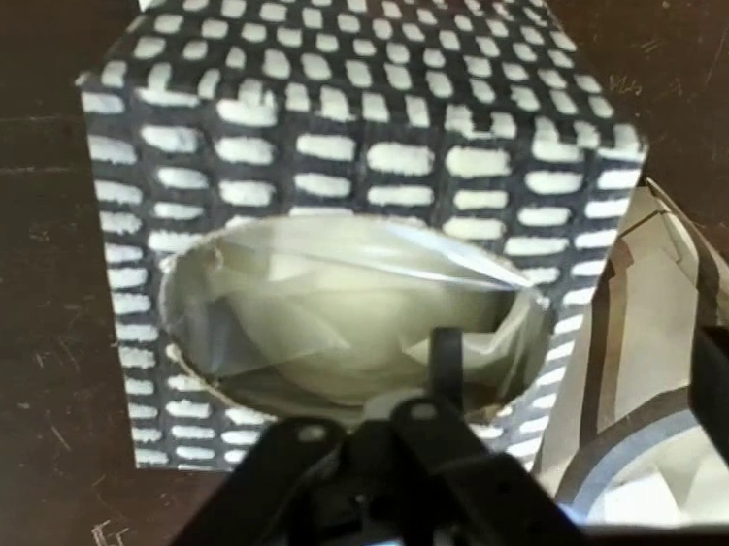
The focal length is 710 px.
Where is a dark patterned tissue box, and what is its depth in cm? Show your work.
Pixel: (316, 62)
Edges: (99, 200), (630, 193)
Span in the image = √((630 − 99)² + (200 − 193)²) = 531 px
Physical span ≈ 11.0 cm
Distance = focal length × physical span / span in the image = 710 × 11.0 / 531 = 14.7 cm
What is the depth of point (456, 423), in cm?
12.0
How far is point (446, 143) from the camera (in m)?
0.141
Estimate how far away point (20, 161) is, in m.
0.328
